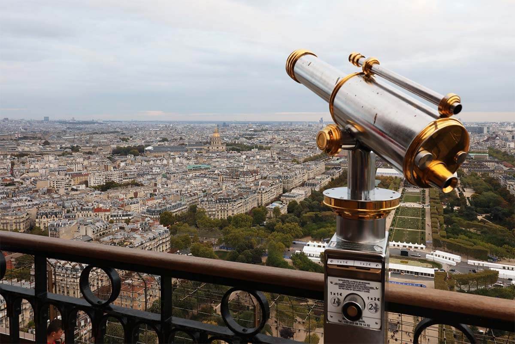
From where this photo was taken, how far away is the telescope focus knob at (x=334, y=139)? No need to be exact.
The depth is 147 cm.
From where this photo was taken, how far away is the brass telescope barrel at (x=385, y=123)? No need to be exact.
The depth is 136 cm.
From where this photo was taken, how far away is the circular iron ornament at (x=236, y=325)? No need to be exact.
The depth is 194 cm.
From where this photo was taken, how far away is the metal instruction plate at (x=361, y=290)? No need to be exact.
The depth is 150 cm.
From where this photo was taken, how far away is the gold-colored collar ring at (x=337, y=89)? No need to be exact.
The depth is 157 cm.
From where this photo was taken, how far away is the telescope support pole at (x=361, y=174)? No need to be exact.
The depth is 153 cm.
